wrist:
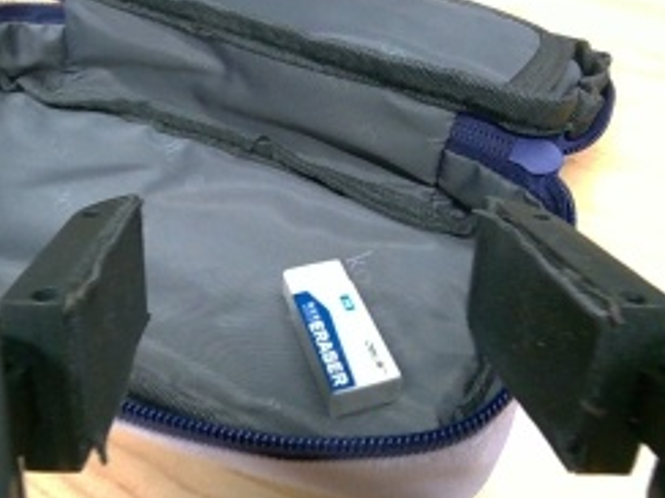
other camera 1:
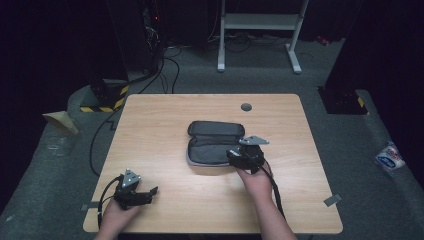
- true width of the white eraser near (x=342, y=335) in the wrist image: 19 mm
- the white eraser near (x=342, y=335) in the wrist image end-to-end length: 43 mm
